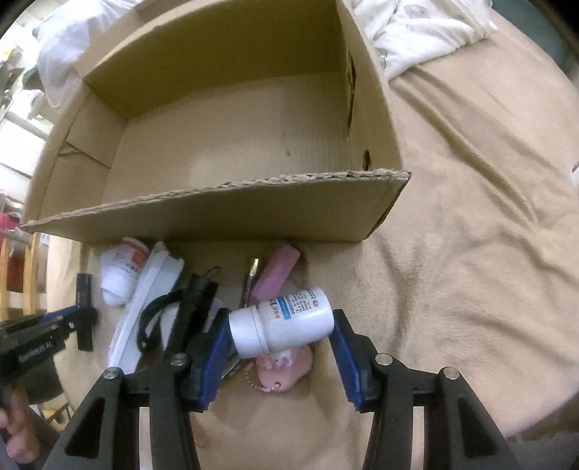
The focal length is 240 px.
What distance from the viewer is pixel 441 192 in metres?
0.145

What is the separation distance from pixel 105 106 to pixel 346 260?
316mm

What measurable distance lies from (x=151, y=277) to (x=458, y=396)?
167 mm

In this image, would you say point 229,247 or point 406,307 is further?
point 229,247

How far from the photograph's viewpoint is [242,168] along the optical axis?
178 mm

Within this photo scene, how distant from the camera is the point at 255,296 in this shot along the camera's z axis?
13.4 centimetres

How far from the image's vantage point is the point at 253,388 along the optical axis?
0.130m

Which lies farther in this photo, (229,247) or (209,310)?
(229,247)

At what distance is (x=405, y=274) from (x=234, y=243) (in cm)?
11.6

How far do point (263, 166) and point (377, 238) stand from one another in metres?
0.099

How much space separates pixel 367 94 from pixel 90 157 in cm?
27.6

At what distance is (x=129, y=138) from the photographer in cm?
22.3

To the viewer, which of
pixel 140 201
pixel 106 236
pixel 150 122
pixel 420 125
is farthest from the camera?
pixel 150 122

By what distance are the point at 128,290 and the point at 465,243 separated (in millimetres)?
241

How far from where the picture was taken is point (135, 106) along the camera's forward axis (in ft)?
0.701

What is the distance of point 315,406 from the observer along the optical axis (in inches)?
4.71

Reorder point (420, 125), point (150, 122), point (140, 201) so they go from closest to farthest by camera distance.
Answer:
point (140, 201), point (420, 125), point (150, 122)

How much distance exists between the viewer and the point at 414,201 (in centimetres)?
14.7

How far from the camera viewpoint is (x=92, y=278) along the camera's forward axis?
0.586 ft

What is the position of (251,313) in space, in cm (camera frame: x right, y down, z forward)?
(-1.7, 3.5, 10.2)

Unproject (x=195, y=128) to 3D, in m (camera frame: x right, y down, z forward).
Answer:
(-0.091, -0.107, 0.202)

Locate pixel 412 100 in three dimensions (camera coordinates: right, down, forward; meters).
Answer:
(0.115, -0.129, 0.173)

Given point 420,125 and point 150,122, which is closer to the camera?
point 420,125
